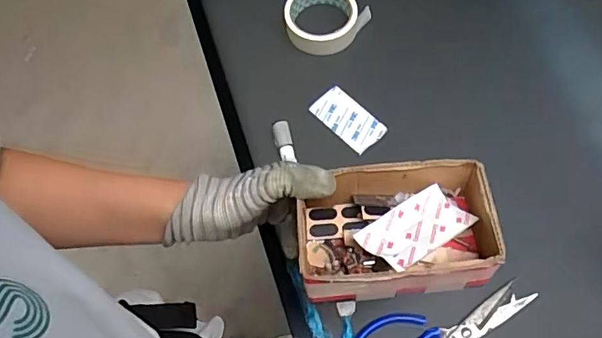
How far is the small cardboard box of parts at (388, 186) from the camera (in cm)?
38.3
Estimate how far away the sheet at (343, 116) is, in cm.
60.7
